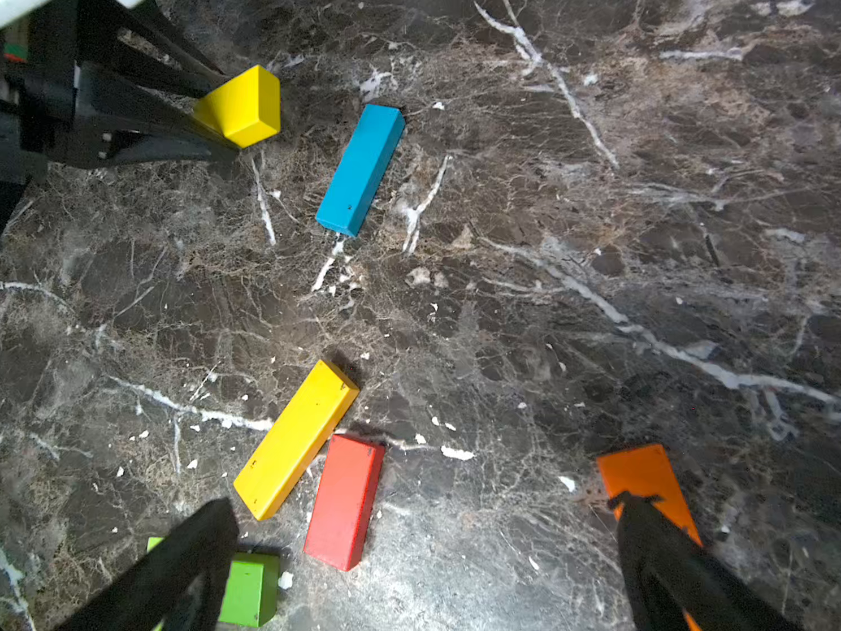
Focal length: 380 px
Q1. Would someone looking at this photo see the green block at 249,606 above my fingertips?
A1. Nope

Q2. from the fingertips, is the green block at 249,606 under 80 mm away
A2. Nope

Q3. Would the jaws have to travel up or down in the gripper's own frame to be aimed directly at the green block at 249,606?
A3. down

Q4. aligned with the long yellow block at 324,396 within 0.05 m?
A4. Nope

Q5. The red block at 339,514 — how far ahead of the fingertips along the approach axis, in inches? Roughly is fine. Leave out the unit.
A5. 3

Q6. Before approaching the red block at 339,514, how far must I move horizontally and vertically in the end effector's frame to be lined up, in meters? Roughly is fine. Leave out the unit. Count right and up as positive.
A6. (-0.04, -0.10)

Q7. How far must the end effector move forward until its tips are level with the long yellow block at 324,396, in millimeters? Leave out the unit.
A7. 119

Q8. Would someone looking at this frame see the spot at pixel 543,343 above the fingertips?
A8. Yep

